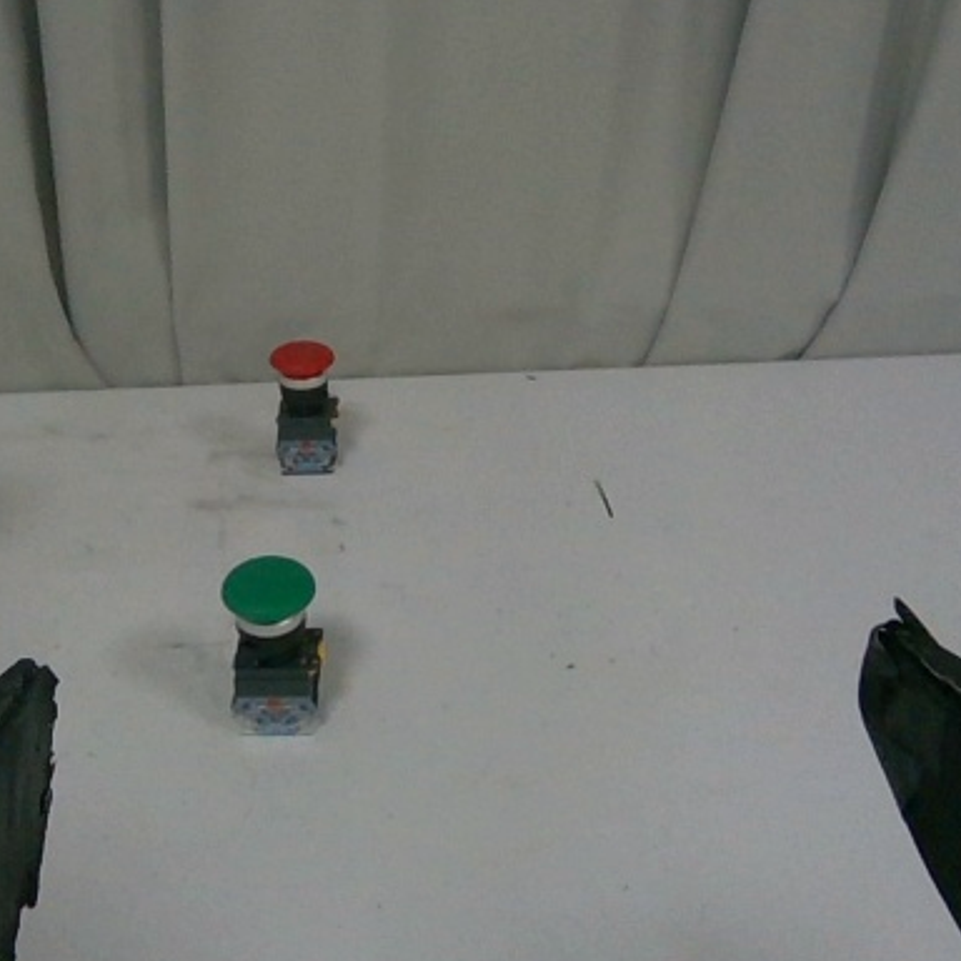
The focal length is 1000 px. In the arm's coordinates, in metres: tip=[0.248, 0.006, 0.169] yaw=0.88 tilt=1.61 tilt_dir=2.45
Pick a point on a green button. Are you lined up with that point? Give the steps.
Green button: pixel (269, 589)
Going straight down, the gripper lands: below the picture
Offset right in the picture ≈ -0.043 m
Offset up in the picture ≈ 0.250 m
Picture right, in the arm's axes = (cos(yaw), sin(yaw)) = (cos(0.88), sin(0.88)) = (0.637, 0.771)
Picture up, in the arm's axes = (-sin(yaw), cos(yaw)) = (-0.771, 0.637)
Move = offset right × picture right + offset up × picture up = -0.043 × (0.637, 0.771) + 0.250 × (-0.771, 0.637) = (-0.220, 0.126) m
Goal = tip + move = (0.248, 0.006) + (-0.220, 0.126) = (0.028, 0.132) m
Distance to move = √((-0.220)² + 0.126²) = 0.254 m
Lined up (within 0.02 m)? 0.254 ≥ 0.02, so no
